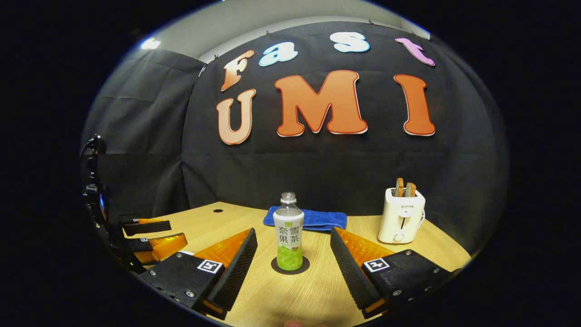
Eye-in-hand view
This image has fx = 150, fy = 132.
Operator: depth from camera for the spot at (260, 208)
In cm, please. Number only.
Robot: 66.3
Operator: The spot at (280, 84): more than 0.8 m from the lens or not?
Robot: No
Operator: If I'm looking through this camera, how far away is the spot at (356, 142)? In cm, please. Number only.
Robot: 46.3
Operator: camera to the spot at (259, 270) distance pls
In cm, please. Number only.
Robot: 25.1
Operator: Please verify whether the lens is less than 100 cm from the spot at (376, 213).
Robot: Yes
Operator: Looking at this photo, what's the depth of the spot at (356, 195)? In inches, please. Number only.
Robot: 19.6
